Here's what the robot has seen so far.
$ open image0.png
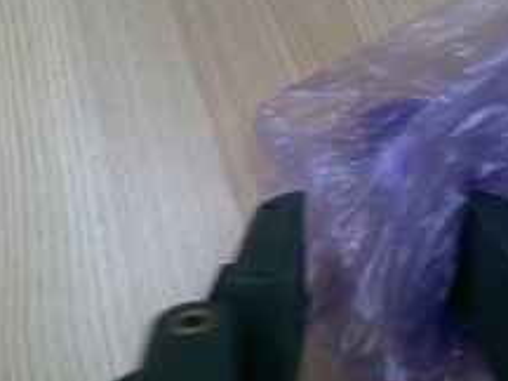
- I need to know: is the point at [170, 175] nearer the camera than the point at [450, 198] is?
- Nope
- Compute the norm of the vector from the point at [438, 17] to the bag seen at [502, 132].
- The actual distance between the point at [438, 17] and the bag seen at [502, 132] is close to 4.8 centimeters.
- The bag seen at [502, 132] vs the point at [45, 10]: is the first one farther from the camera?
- Nope
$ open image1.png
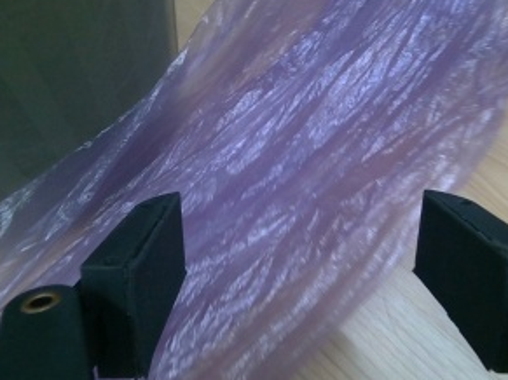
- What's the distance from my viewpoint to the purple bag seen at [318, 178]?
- The purple bag seen at [318, 178] is at a depth of 16.7 centimeters.
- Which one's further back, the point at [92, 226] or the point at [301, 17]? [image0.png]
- When the point at [92, 226] and the point at [301, 17] are compared by camera distance, the farther is the point at [301, 17].
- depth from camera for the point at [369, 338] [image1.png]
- The point at [369, 338] sits 13.2 centimeters from the camera.
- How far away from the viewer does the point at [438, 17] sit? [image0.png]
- The range from the camera to the point at [438, 17] is 12.6 centimeters.
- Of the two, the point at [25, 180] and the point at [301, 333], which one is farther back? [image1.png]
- When the point at [25, 180] and the point at [301, 333] are compared by camera distance, the farther is the point at [25, 180].
